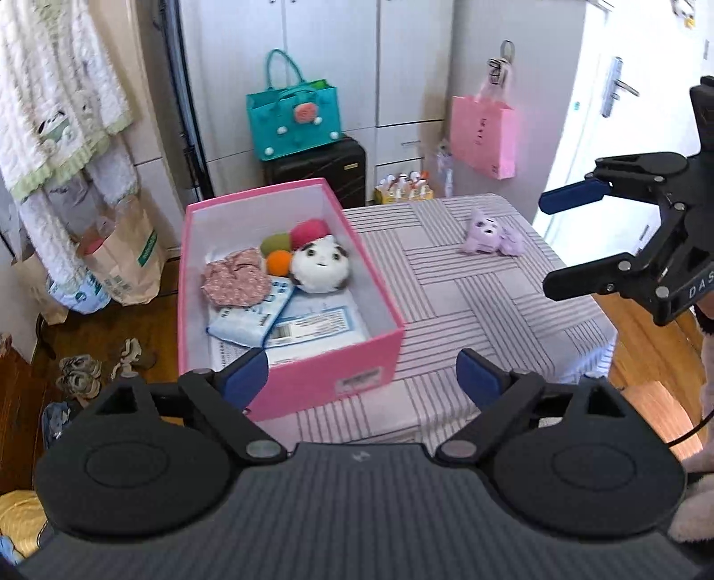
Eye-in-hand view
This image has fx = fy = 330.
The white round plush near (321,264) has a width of 2.8 in.
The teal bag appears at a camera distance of 36.7 in.
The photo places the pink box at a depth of 18.0 in.
